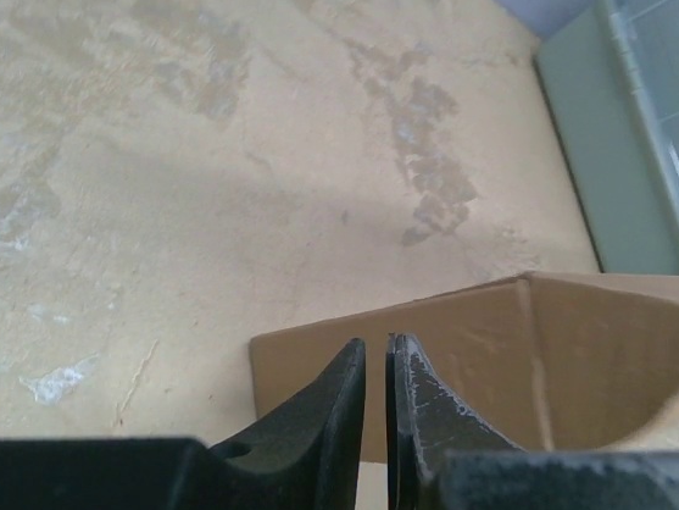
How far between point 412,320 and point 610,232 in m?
0.442

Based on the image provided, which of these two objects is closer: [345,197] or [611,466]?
[611,466]

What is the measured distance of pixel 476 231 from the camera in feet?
1.468

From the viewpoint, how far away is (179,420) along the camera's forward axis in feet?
0.880

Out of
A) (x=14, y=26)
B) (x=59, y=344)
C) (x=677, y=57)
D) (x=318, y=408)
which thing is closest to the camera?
(x=318, y=408)

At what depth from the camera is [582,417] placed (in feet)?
0.496

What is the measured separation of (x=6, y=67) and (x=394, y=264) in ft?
0.802

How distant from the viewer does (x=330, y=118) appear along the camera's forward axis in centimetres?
38.2

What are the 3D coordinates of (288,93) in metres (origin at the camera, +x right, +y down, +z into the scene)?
(-0.033, -0.110, 0.364)

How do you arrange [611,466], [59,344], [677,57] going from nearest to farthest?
[611,466], [59,344], [677,57]

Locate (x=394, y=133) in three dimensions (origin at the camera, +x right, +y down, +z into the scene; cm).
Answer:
(4.5, -9.7, 41.7)

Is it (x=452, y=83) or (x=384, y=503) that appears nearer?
(x=384, y=503)

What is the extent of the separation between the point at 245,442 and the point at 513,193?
0.466 meters

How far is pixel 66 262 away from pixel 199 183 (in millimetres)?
81

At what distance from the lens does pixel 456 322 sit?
18.4 centimetres

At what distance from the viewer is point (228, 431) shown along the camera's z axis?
0.280 meters

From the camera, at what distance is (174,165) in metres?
0.303

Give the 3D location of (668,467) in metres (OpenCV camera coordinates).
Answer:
(0.021, 0.014, 0.031)

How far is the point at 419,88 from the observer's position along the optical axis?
0.454 m

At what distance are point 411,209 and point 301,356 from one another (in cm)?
18.5

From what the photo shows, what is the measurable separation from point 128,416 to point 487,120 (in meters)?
0.406

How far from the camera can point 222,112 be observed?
32.9 cm
